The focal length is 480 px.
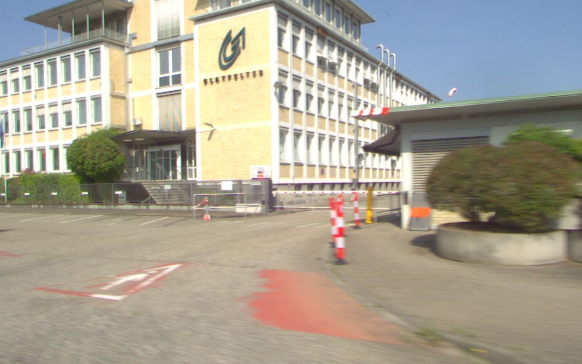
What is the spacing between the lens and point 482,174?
8.28m

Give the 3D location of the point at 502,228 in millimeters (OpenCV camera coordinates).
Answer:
(3915, 835, 8979)

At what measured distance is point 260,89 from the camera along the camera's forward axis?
29.0m

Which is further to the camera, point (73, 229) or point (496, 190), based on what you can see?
point (73, 229)

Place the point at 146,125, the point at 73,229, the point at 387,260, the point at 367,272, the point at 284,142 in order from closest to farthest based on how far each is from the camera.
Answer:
the point at 367,272
the point at 387,260
the point at 73,229
the point at 284,142
the point at 146,125

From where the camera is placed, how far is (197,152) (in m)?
31.4

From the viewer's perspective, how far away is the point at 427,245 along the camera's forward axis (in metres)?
10.5

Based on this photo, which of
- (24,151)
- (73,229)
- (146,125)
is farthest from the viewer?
(24,151)

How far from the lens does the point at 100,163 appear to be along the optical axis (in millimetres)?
29832

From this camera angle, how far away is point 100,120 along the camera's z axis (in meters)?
36.4

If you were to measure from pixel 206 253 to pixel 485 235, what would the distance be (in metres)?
5.48

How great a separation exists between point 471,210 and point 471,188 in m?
0.62

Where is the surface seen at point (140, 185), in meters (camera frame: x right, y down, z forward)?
(-11.02, 0.27, 35.15)

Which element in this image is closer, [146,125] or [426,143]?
[426,143]

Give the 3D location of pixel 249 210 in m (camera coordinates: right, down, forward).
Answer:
(-1.94, 1.27, 22.41)

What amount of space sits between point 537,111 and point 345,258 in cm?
684

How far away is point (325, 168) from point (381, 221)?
17.2m

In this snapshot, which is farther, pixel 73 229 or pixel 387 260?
pixel 73 229

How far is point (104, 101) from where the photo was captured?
35352 mm

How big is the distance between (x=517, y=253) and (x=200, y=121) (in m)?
25.9

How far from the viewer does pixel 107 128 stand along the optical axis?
3516cm

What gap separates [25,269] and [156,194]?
21222mm

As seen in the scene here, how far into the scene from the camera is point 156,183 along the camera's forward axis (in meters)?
31.0
